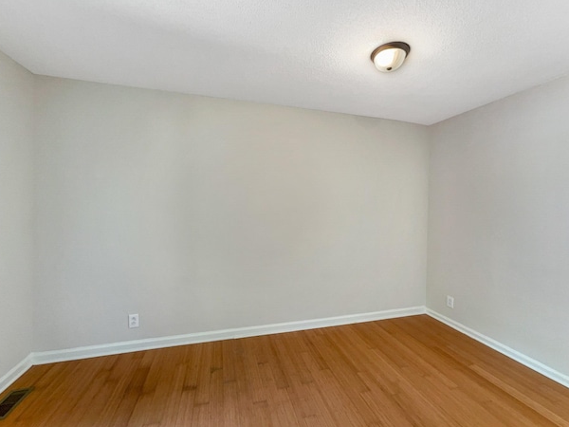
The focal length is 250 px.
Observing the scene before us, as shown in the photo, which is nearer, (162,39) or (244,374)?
(162,39)

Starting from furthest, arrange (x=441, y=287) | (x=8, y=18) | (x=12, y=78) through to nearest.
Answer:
(x=441, y=287)
(x=12, y=78)
(x=8, y=18)

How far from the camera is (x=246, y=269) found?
2.53m

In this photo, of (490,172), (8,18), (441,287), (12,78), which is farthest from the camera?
(441,287)

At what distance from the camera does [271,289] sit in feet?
8.55

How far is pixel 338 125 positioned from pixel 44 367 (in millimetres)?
3411

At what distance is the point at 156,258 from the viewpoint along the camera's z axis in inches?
91.1

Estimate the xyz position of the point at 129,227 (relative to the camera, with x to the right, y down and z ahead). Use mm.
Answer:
(-1366, 119, 2241)

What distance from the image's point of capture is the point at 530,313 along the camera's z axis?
207 centimetres

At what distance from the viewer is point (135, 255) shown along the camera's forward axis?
7.42 feet

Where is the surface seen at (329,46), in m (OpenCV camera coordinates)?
(0.29, -1.08, 1.60)

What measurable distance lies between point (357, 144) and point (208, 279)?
214 centimetres

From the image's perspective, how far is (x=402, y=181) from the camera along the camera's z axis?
298cm

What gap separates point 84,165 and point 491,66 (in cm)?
326

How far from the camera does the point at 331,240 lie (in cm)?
277

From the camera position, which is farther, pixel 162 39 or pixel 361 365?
pixel 361 365

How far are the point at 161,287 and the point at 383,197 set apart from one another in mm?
2521

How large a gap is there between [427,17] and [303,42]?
2.26ft

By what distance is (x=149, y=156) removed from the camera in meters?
2.26

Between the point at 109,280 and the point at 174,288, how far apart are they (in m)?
0.54

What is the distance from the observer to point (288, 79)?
2.02 meters

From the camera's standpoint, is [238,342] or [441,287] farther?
[441,287]

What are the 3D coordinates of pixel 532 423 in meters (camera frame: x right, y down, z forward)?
(1.52, 1.29, 1.52)
